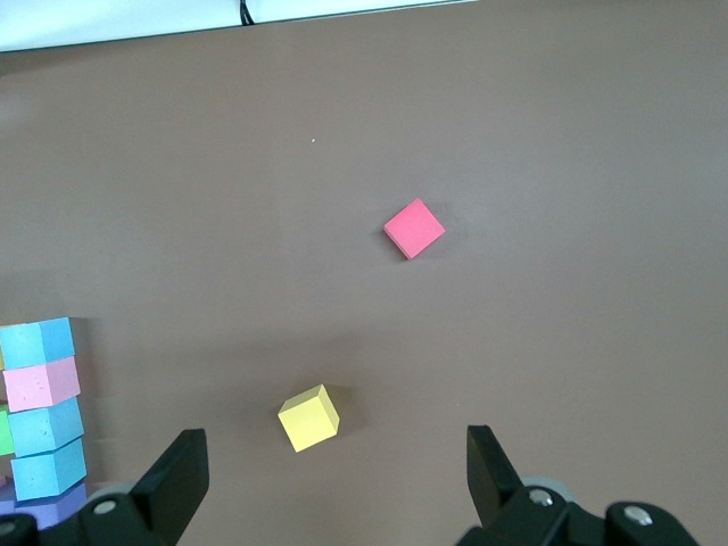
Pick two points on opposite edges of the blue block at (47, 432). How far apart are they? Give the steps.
Real span ~ 5.9 cm
Edges: (42, 409), (52, 450)
Span in pixels = sqrt((52 - 42)**2 + (450 - 409)**2) = 42 px
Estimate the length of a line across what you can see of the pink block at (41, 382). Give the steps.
Real span ~ 5.8 cm
Edges: (38, 366), (46, 406)
Span in pixels = sqrt((46 - 38)**2 + (406 - 366)**2) = 41 px
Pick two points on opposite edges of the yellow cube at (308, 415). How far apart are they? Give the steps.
Real span ~ 7.1 cm
Edges: (298, 394), (320, 441)
Span in pixels = sqrt((320 - 298)**2 + (441 - 394)**2) = 52 px
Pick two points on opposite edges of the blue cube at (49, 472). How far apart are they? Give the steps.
Real span ~ 5.9 cm
Edges: (44, 454), (57, 494)
Span in pixels = sqrt((57 - 44)**2 + (494 - 454)**2) = 42 px
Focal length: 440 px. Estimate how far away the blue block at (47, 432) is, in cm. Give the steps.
Depth = focal length * real span / span in pixels = 440 * 5.9 / 42 = 61.8 cm
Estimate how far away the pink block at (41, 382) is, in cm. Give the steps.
Depth = focal length * real span / span in pixels = 440 * 5.8 / 41 = 62.2 cm
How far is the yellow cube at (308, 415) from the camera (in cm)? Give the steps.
Depth = focal length * real span / span in pixels = 440 * 7.1 / 52 = 60.1 cm
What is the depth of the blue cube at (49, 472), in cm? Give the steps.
Depth = focal length * real span / span in pixels = 440 * 5.9 / 42 = 61.8 cm
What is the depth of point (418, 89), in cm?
64.3
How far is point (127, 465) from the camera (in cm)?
67.3
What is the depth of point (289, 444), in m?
0.664
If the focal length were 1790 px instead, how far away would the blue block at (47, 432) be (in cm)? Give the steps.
Depth = focal length * real span / span in pixels = 1790 * 5.9 / 42 = 251.5 cm
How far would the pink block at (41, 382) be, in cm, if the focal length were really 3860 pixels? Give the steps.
Depth = focal length * real span / span in pixels = 3860 * 5.8 / 41 = 546.0 cm
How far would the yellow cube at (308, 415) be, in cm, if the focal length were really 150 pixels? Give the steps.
Depth = focal length * real span / span in pixels = 150 * 7.1 / 52 = 20.5 cm
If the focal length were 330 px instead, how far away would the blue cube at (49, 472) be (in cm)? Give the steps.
Depth = focal length * real span / span in pixels = 330 * 5.9 / 42 = 46.4 cm
